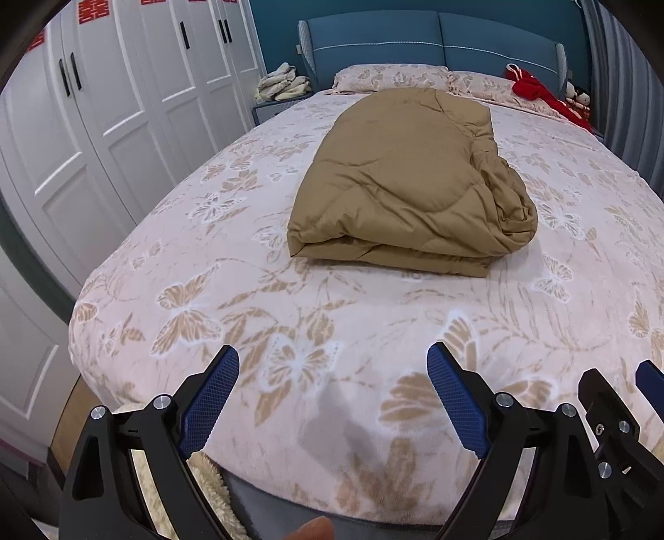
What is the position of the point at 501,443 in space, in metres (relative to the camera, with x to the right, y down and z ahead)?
(0.046, 0.045, 0.048)

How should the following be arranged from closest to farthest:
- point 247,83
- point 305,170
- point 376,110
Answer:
point 376,110 < point 305,170 < point 247,83

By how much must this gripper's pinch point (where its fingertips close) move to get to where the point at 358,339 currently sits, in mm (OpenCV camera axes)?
(22, 18, 88)

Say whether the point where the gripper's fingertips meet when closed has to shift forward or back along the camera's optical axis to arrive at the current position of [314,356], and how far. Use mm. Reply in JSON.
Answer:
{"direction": "forward", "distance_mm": 82}

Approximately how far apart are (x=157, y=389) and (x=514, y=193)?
0.409m

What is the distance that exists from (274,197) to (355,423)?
0.369 metres

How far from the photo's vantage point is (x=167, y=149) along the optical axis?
39.94 inches

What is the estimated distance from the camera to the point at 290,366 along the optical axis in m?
0.209

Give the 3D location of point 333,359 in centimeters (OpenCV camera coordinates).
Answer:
(0.0, 6.7, 20.9)

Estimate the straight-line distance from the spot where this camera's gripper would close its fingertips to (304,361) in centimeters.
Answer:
9.1

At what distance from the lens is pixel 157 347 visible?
0.762ft

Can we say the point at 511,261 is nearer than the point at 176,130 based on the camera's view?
Yes

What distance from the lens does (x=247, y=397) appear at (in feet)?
0.630

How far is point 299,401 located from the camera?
0.187 metres

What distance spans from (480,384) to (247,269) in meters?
0.278

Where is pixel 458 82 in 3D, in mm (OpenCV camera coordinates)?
(673, -1057, 961)

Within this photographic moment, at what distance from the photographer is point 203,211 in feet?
1.410

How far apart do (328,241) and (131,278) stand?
33.8 cm

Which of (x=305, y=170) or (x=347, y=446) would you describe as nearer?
(x=347, y=446)

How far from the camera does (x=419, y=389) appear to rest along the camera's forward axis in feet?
0.587

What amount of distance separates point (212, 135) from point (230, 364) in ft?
5.558

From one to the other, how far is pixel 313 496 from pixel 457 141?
0.369m

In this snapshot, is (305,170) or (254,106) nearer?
(305,170)

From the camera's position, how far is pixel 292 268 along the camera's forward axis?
292mm

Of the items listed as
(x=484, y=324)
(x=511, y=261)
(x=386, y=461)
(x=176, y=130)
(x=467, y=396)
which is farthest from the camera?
(x=176, y=130)

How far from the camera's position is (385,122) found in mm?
275

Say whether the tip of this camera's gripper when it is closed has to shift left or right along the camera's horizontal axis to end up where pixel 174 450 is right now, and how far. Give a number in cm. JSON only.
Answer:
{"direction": "left", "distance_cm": 4.1}
